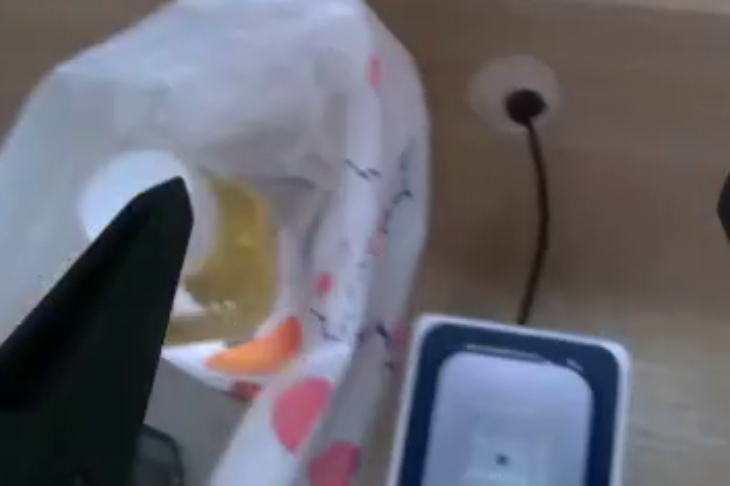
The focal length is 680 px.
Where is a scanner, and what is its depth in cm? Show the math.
Position in the image: (505, 441)
Edges: (397, 445), (621, 462)
Span in pixels = √((621 - 397)² + (462 - 445)²) = 225 px
Real span ≈ 9.3 cm
Distance = focal length · real span / span in pixels = 680 · 9.3 / 225 = 28.1 cm
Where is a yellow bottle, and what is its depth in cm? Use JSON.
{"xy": [214, 234], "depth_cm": 23.8}
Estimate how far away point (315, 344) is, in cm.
25.8
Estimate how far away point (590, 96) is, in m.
0.445
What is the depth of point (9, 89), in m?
0.496
